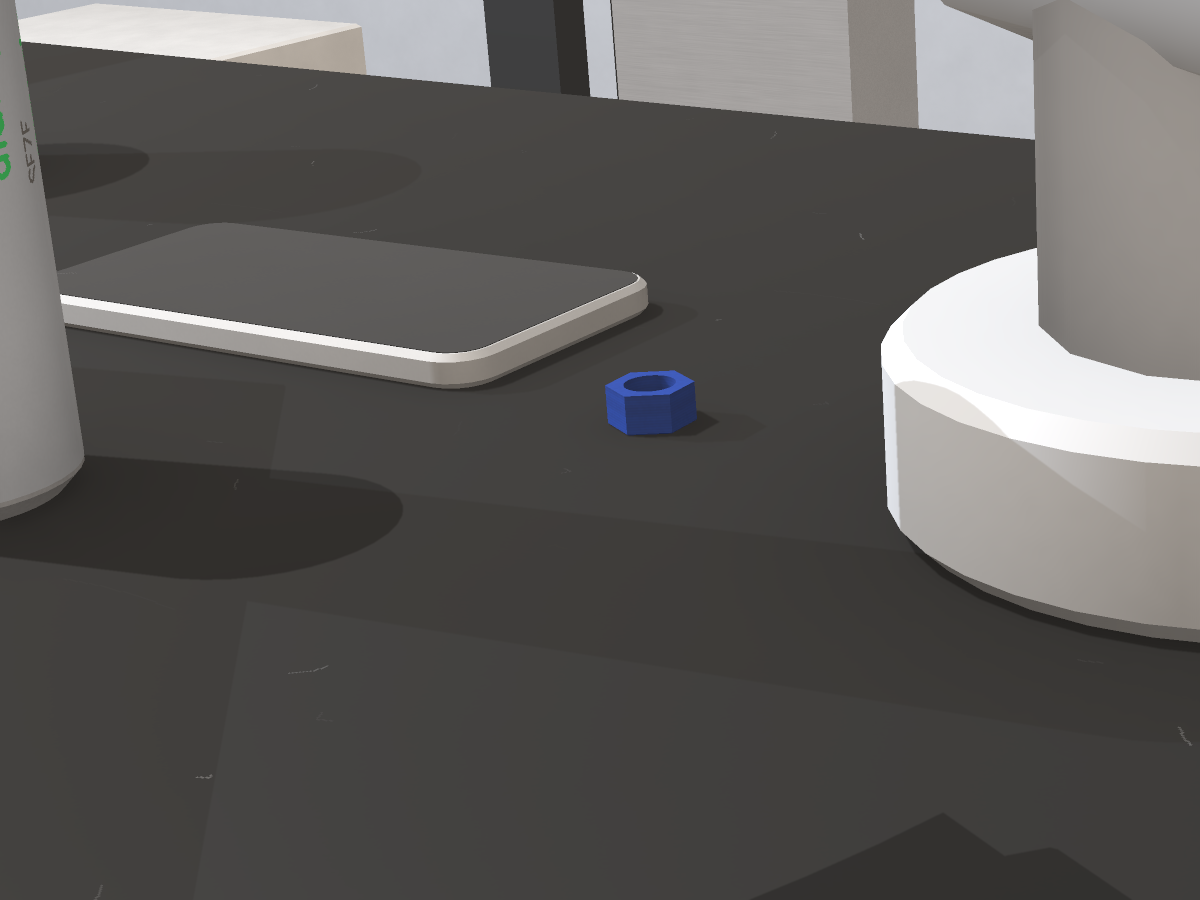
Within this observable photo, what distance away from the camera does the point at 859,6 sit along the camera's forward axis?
1.618 m

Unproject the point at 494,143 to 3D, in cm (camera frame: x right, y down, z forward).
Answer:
(-3.3, -9.7, 79.1)

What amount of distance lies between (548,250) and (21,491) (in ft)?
0.676

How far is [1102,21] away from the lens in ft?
1.307

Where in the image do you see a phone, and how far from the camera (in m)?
(347, 302), 0.593 m

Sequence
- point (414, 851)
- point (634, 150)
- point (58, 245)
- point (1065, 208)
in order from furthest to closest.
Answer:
point (634, 150), point (58, 245), point (1065, 208), point (414, 851)

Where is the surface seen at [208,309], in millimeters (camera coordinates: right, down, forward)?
(-94, -34, 596)

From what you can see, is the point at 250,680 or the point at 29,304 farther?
the point at 29,304

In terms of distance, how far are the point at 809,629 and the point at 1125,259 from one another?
0.079 meters

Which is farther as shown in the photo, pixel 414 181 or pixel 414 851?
pixel 414 181

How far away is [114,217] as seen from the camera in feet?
2.406

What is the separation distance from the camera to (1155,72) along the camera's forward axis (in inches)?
15.45

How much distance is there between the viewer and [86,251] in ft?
2.284

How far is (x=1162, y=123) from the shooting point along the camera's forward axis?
39.4 centimetres

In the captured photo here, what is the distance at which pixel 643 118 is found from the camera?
810 mm

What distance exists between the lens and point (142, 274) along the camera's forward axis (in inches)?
24.94

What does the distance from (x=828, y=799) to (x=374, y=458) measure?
0.181 m

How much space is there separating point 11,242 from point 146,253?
0.583 ft
